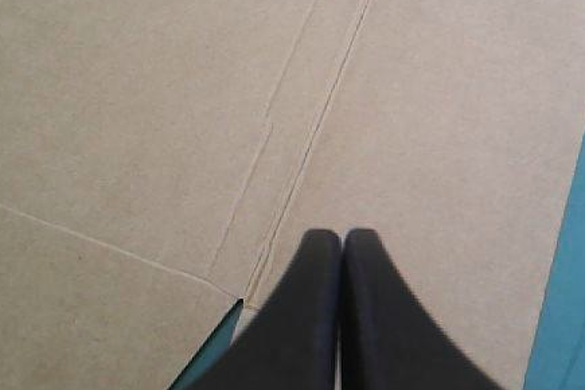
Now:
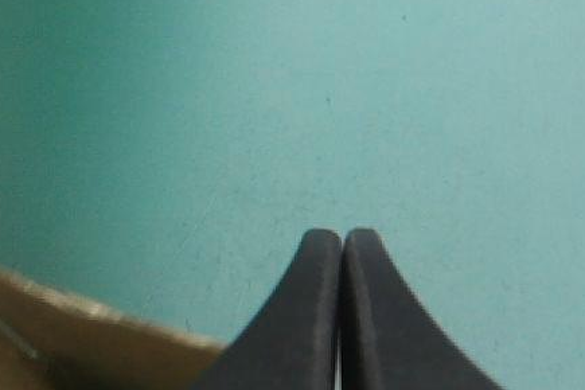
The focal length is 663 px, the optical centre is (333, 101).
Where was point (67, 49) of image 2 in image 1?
out of view
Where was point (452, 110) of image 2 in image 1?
out of view
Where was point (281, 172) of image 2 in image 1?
out of view
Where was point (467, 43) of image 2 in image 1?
out of view
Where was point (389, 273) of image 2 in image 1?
on the gripper
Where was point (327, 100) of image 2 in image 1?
out of view
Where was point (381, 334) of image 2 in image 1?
on the gripper
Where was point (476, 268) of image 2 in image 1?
out of view
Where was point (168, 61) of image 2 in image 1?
out of view
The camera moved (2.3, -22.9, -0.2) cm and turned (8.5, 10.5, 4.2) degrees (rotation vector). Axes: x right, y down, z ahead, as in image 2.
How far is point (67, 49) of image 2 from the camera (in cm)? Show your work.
Same point in image 1: out of view, so can't triangulate
Depth by eye ≈ 43.2 cm
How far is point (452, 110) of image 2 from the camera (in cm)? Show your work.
Same point in image 1: out of view, so can't triangulate
Depth by eye ≈ 43.3 cm
